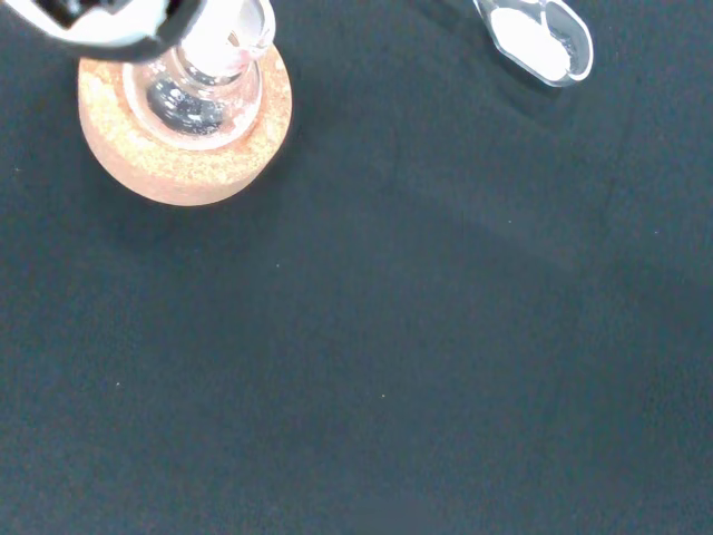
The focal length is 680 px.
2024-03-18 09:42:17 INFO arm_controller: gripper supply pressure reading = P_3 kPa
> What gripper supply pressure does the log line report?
P_3 kPa
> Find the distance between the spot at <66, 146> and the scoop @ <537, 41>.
23.7 cm
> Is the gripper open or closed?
Can't tell from this view
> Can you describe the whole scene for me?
A dark, mostly empty surface fills most of the view. At the upper left, a clear glass vessel rests on a round cork base, with part of a white and black object over it at the corner. Near the top right there is a small clear scoop-like container holding something white.
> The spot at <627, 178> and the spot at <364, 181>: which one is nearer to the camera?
the spot at <364, 181>
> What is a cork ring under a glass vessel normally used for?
It holds a round-bottomed glass vessel steady so it doesn't tip or roll.
